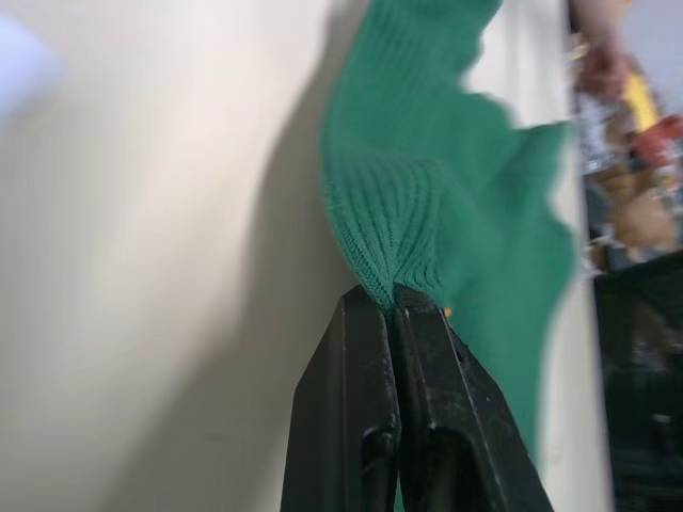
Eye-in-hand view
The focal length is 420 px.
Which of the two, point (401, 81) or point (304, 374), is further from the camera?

point (401, 81)

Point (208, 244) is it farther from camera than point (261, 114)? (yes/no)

no

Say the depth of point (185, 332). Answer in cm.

9.5 cm

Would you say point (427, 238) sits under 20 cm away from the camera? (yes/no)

yes

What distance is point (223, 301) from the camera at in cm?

10.2 cm

